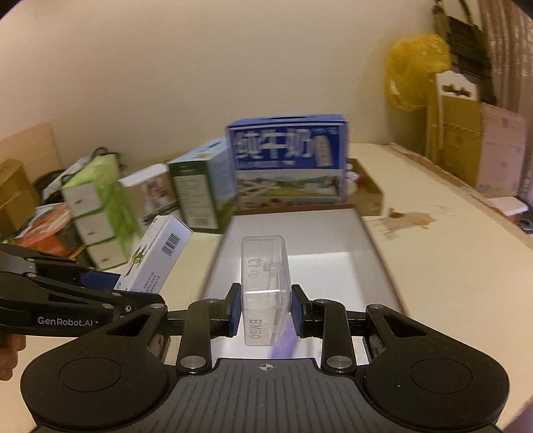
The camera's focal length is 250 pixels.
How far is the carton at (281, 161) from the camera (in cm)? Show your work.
True size ≈ 21.7 cm
Edges: (234, 164), (346, 157)
Apparent size = √((346 − 234)² + (164 − 157)²) = 112 px
Distance from the camera = focal length × true size ÷ apparent size = 250 × 21.7 ÷ 112 = 48.4 cm
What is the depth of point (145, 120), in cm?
109.3
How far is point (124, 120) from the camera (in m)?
1.072
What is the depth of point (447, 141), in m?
0.846
